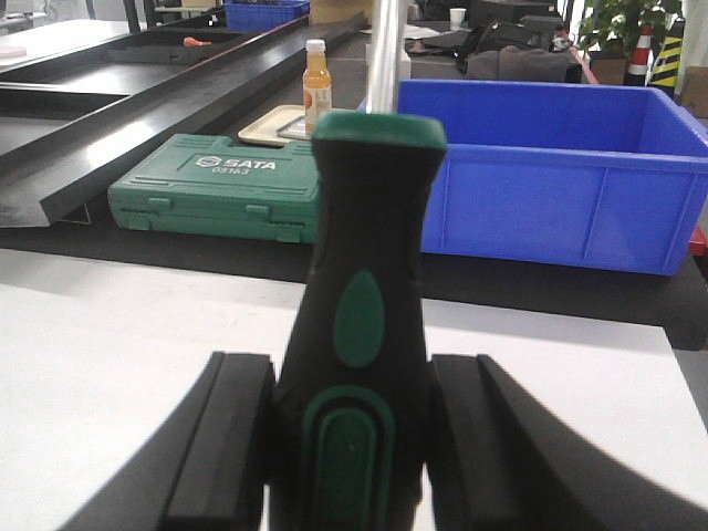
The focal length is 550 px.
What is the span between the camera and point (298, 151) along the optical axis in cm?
96.7

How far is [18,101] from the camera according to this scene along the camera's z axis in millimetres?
1834

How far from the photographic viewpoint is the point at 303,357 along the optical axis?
9.8 cm

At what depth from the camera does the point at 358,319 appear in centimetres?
9.8

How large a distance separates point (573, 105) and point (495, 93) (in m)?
0.14

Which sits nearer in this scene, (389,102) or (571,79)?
(389,102)

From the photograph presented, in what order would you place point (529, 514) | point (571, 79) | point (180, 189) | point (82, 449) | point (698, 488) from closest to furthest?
point (529, 514), point (698, 488), point (82, 449), point (180, 189), point (571, 79)

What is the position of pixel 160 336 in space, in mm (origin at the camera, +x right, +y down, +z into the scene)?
(-248, 116, 711)

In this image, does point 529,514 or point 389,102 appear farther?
point 389,102

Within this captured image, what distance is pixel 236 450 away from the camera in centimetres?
8.2

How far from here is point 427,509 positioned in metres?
0.49

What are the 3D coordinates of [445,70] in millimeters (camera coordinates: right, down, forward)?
(307, -588, 1825)

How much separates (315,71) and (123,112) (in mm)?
522

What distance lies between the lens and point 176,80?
1.60m

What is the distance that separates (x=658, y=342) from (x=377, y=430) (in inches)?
27.70

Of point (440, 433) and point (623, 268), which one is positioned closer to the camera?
point (440, 433)

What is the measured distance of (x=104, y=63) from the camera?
2.51 meters

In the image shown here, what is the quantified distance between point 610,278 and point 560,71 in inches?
30.95

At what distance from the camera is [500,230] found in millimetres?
755

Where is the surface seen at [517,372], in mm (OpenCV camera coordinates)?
(192, 147, 643)

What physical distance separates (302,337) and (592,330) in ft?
2.28

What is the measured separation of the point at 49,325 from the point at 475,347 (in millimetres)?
558

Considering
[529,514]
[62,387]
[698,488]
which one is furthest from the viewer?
[62,387]
